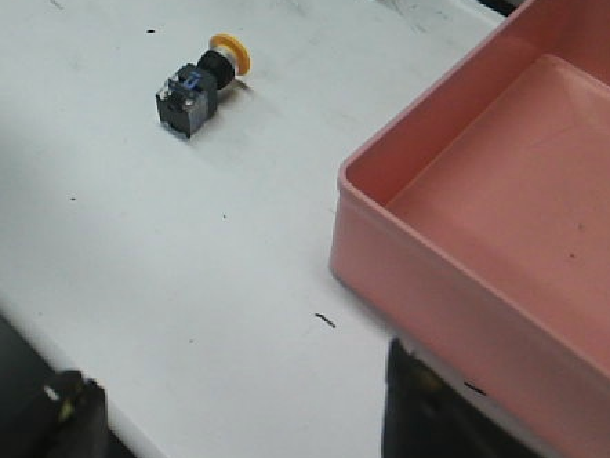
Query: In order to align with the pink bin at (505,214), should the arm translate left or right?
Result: right
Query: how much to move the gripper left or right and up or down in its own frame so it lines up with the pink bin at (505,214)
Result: 19.0 cm to the right, then 8.8 cm down
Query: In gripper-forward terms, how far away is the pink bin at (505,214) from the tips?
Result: 35.9 cm
